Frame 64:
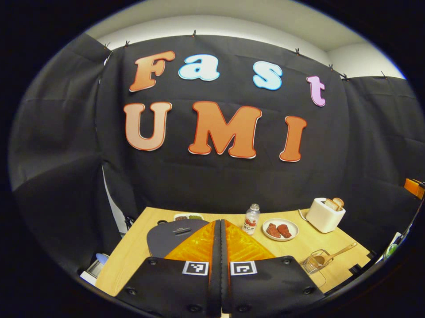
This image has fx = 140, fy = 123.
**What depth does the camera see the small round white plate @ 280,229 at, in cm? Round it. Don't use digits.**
fifty-seven centimetres

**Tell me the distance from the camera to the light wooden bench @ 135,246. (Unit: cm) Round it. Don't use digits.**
forty-two centimetres

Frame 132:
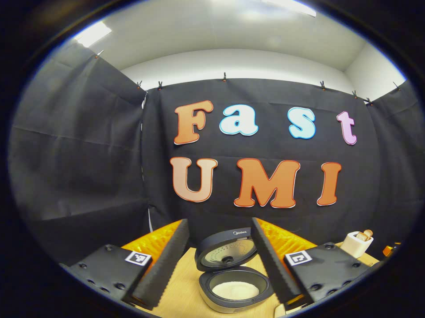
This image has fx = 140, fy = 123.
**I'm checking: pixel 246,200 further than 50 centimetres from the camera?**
yep

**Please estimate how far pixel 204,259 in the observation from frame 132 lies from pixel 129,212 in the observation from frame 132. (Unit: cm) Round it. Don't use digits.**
sixty-six centimetres

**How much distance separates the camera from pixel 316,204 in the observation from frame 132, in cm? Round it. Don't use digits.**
sixty-three centimetres

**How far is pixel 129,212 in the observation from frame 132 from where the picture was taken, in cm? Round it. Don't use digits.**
seventy-four centimetres

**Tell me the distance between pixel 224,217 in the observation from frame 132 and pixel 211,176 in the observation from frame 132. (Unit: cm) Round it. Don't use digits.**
twenty-nine centimetres

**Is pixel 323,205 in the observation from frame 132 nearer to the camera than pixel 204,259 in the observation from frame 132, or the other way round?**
pixel 204,259 in the observation from frame 132

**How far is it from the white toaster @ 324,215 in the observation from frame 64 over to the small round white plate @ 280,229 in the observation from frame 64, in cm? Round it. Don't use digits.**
twenty-five centimetres

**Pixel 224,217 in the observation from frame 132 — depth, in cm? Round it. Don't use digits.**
seventy-eight centimetres

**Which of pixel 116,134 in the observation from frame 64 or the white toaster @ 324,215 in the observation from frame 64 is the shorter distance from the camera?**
the white toaster @ 324,215 in the observation from frame 64

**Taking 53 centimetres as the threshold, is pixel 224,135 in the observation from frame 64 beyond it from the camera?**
yep

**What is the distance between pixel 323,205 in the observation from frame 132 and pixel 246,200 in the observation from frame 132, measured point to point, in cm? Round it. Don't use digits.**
forty-nine centimetres

